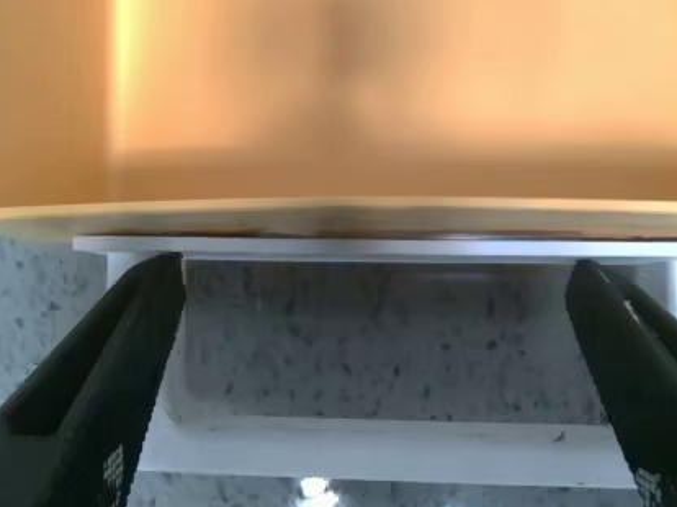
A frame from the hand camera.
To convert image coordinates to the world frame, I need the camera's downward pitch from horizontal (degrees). About 84 degrees
